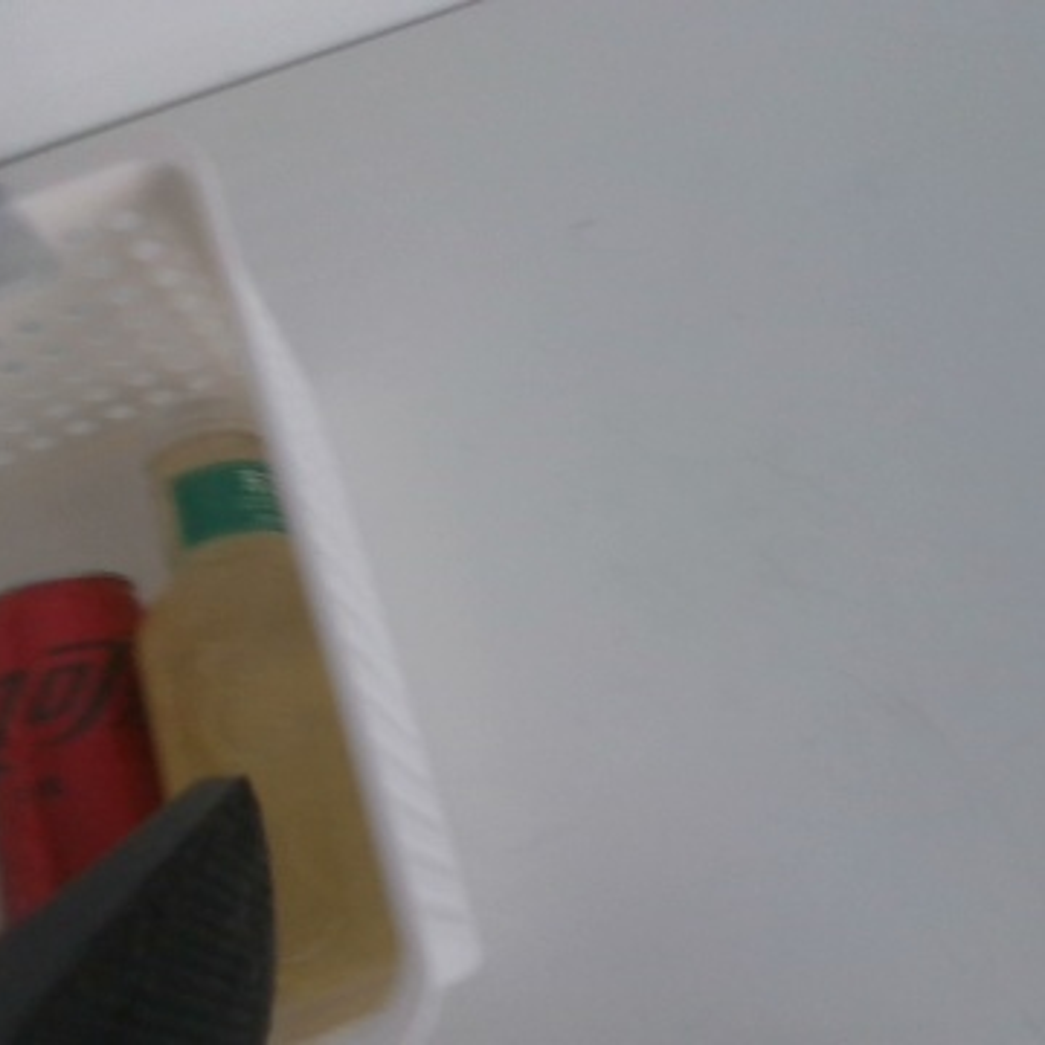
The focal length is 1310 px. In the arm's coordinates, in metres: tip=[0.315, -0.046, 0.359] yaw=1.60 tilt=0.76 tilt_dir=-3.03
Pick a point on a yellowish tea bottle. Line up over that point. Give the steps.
Yellowish tea bottle: pixel (248, 724)
Going straight down, the gripper lands at: (759, 983)
Gap right in the image ≈ -0.139 m
Gap up in the image ≈ 0.073 m
Image right, in the arm's axes = (cos(yaw), sin(yaw)) = (cos(1.60), sin(1.60)) = (-0.029, 1.000)
Image up, in the arm's axes = (-sin(yaw), cos(yaw)) = (-1.000, -0.029)
Move = gap right × image right + gap up × image up = -0.139 × (-0.029, 1.000) + 0.073 × (-1.000, -0.029) = (-0.069, -0.141) m
New position = tip + move = (0.315, -0.046) + (-0.069, -0.141) = (0.246, -0.187) m
Length of the move = √((-0.069)² + (-0.141)²) = 0.157 m
Lined up to begin with (within 0.02 m)? 0.157 ≥ 0.02, so no
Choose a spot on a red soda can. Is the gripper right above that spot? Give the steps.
Red soda can: pixel (68, 738)
Going straight down, the gripper lands at: (759, 983)
Gap right in the image ≈ -0.198 m
Gap up in the image ≈ 0.075 m
Image right, in the arm's axes = (cos(yaw), sin(yaw)) = (cos(1.60), sin(1.60)) = (-0.029, 1.000)
Image up, in the arm's axes = (-sin(yaw), cos(yaw)) = (-1.000, -0.029)
Move = gap right × image right + gap up × image up = -0.198 × (-0.029, 1.000) + 0.075 × (-1.000, -0.029) = (-0.069, -0.200) m
New position = tip + move = (0.315, -0.046) + (-0.069, -0.200) = (0.246, -0.246) m
Length of the move = √((-0.069)² + (-0.200)²) = 0.212 m
Lined up (within 0.02 m)? 0.212 ≥ 0.02, so no
